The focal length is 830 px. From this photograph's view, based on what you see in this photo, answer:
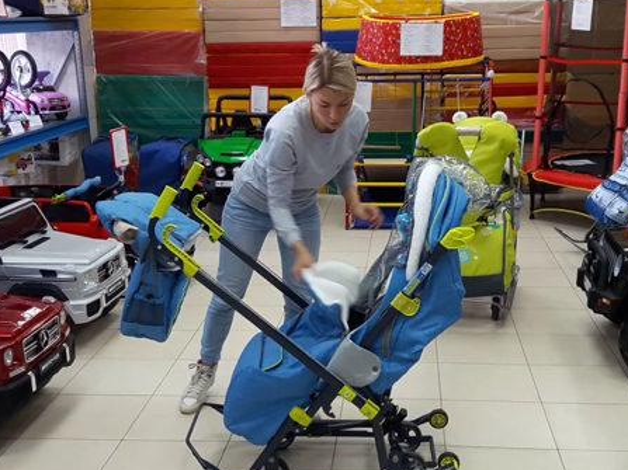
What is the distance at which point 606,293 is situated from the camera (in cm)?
426

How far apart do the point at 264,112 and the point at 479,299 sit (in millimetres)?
3135

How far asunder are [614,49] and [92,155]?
15.3ft

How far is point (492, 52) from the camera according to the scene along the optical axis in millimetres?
7839

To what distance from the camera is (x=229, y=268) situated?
3706mm

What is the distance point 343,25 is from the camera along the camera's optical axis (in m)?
7.90

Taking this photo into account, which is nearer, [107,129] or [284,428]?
[284,428]

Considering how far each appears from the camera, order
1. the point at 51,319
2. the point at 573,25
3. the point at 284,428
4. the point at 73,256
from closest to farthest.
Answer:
the point at 284,428 → the point at 51,319 → the point at 73,256 → the point at 573,25

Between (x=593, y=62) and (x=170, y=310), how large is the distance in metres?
4.89

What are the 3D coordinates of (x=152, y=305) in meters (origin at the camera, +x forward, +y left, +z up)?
(3.23, 0.62, -0.27)

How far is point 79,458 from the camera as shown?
144 inches

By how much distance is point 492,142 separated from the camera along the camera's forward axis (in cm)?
503

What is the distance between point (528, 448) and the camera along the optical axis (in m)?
3.61

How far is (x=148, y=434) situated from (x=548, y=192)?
5.44m

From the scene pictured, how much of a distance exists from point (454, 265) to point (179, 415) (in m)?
1.69

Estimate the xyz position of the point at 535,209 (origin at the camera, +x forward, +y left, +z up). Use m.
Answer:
(7.37, -1.99, 0.23)

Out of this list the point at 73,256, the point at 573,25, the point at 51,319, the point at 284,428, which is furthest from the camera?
the point at 573,25

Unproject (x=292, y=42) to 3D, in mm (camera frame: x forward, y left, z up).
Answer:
(8023, 200, 1844)

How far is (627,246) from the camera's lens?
167 inches

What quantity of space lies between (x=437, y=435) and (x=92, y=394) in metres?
1.76

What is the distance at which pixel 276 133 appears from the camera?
325 cm

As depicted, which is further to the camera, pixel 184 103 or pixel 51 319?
pixel 184 103
